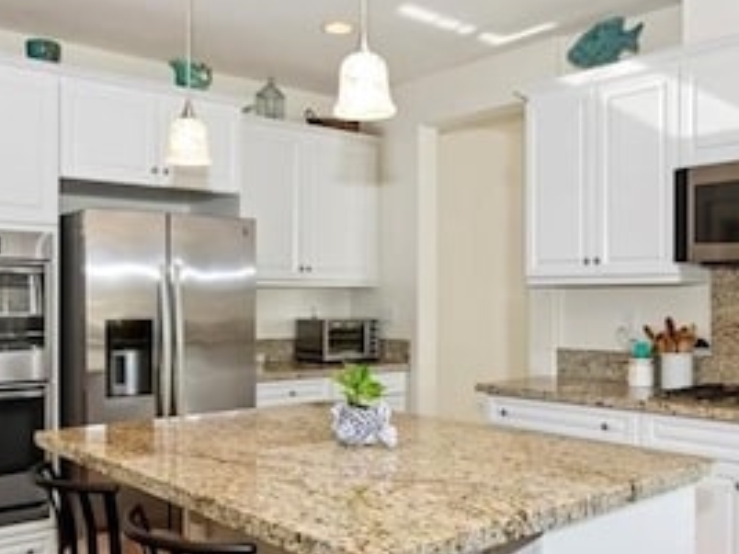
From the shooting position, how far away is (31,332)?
3.64m

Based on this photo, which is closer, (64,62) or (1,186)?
(1,186)

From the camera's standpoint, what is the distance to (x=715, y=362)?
362cm

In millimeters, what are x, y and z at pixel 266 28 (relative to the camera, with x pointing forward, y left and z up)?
(4138, 519, 1242)

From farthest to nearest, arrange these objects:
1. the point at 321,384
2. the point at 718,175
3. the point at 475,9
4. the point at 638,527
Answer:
the point at 321,384
the point at 475,9
the point at 718,175
the point at 638,527

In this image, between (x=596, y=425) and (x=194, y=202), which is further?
(x=194, y=202)

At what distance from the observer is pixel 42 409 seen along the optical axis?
12.0 feet

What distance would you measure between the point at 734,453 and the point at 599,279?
1.02m

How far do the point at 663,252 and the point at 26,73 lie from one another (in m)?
2.91

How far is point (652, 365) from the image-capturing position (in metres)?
3.69

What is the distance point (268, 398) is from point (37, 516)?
1.28m

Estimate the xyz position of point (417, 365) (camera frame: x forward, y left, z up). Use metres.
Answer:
(5.07, -0.30, -0.55)

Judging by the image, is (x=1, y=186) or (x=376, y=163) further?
(x=376, y=163)

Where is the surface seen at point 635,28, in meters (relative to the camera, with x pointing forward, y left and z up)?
(3.77, -1.21, 1.13)

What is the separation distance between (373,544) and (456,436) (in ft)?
3.38

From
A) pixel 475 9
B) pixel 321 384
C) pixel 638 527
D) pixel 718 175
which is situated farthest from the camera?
pixel 321 384

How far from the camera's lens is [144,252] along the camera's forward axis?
387 cm

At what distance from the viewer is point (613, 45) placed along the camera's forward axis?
3.79 metres

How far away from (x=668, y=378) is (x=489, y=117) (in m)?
1.95

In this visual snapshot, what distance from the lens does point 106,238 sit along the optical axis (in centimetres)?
376

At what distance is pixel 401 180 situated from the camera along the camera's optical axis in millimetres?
5196

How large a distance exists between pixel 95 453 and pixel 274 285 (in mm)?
2770

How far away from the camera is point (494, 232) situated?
5.29 meters
